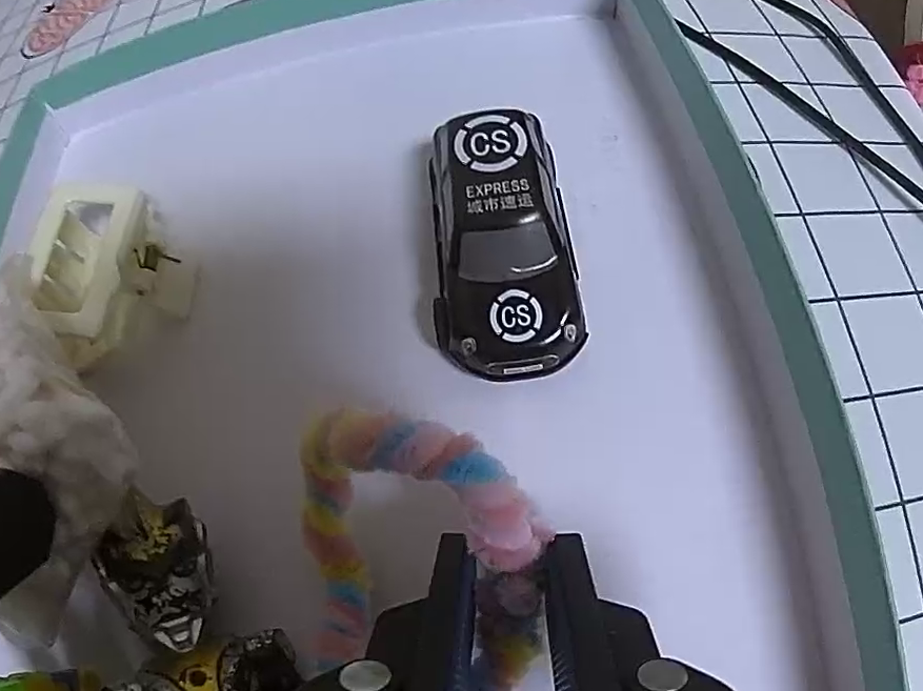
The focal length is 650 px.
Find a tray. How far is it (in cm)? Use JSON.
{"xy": [274, 127], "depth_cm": 19.6}
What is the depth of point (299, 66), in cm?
20.7
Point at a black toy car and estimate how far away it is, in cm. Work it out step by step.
Position in the image: (507, 308)
Edge pixels: (437, 254), (568, 234)
Span in the image = sqrt((568 - 437)**2 + (254 - 234)**2) = 133 px
Physical span ~ 3.0 cm
Depth = focal length * physical span / span in the image = 650 * 3.0 / 133 = 14.7 cm
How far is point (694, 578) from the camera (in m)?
0.135
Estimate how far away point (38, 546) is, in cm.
9.0
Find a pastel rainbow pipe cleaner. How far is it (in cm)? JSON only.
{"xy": [507, 535], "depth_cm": 11.4}
